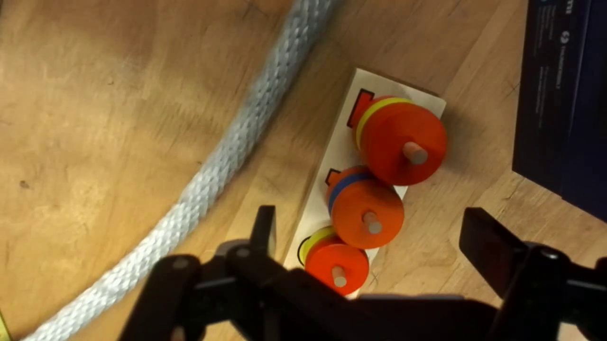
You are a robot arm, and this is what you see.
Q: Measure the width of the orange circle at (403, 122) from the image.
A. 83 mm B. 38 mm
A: B. 38 mm
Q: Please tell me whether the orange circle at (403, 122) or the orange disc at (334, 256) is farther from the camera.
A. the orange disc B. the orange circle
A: A. the orange disc
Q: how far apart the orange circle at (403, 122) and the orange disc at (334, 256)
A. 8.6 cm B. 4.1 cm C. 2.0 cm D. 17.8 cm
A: A. 8.6 cm
